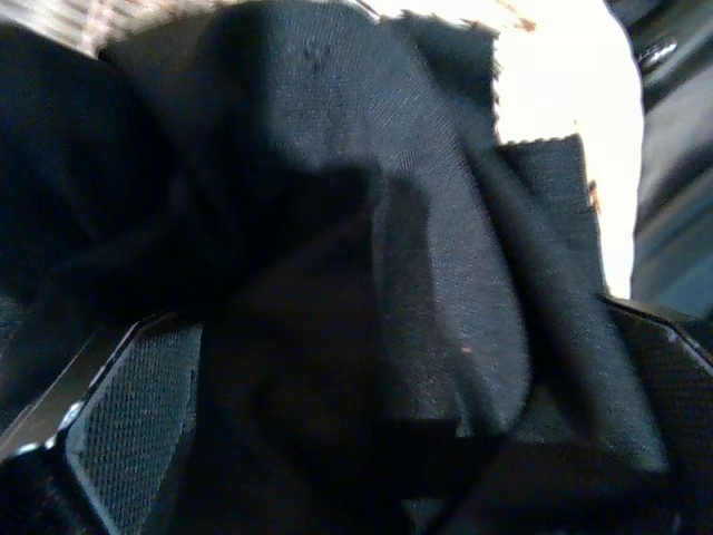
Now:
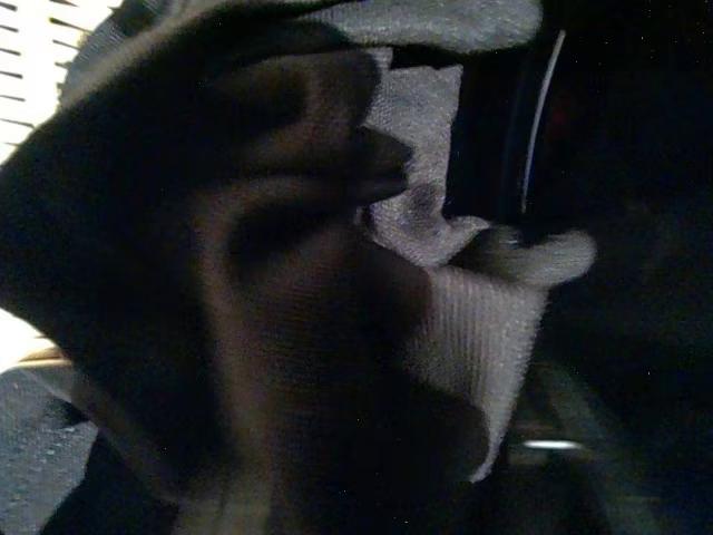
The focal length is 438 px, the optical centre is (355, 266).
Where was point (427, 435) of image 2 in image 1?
out of view
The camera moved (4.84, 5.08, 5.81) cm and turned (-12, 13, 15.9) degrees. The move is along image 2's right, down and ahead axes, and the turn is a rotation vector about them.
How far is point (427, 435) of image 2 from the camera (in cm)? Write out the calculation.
In image 1: out of view, so can't triangulate
Depth by eye ≈ 7.3 cm
